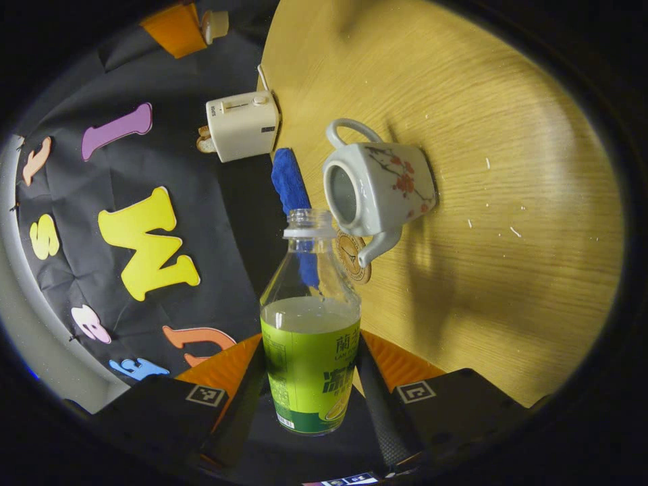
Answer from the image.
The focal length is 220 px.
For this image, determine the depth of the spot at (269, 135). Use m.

The depth is 0.385 metres.

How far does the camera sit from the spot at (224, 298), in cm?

It's roughly 55.8 centimetres from the lens.

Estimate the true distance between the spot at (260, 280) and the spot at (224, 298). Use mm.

Close to 128 millimetres.

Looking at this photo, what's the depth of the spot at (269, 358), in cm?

Somewhere near 9.6 centimetres.

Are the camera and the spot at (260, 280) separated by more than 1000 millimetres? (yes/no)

No

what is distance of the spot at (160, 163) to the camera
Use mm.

The camera is 422 millimetres from the spot at (160, 163).

